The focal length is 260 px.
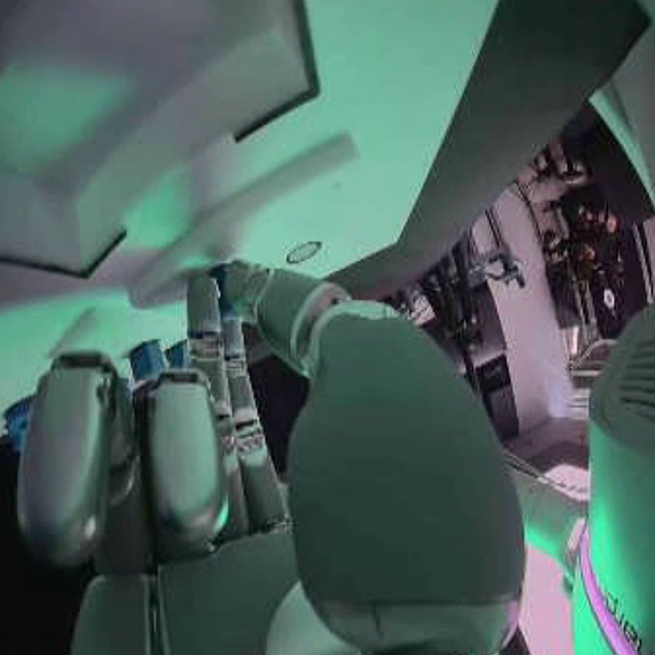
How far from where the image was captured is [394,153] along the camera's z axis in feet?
0.372

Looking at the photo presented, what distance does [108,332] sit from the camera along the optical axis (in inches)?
4.39

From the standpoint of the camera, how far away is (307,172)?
0.094m

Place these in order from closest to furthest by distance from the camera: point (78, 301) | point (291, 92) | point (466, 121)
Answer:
point (291, 92) < point (78, 301) < point (466, 121)

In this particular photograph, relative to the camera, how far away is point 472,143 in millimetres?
131

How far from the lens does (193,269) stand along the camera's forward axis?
118 mm

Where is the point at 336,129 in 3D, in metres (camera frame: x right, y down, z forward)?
(0.004, -0.056, 0.085)

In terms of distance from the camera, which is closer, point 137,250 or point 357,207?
point 137,250

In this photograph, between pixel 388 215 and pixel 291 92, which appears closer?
pixel 291 92

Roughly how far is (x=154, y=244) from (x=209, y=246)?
22 mm

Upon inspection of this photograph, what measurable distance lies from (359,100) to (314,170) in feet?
0.089

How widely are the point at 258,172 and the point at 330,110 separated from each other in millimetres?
30

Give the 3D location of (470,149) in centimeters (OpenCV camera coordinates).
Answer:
(8.8, -8.8, 13.7)

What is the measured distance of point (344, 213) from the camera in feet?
0.473

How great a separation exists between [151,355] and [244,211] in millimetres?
108

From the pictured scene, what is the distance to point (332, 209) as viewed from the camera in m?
0.134

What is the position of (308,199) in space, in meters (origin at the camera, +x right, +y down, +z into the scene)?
(-0.007, -0.045, 0.110)

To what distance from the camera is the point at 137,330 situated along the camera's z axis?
129 mm

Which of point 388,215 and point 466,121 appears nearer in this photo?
point 466,121

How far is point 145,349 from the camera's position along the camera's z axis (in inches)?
5.64

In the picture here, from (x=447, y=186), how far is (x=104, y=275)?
211 mm

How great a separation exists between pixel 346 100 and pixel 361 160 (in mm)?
35

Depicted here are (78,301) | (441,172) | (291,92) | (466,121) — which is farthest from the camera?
(441,172)
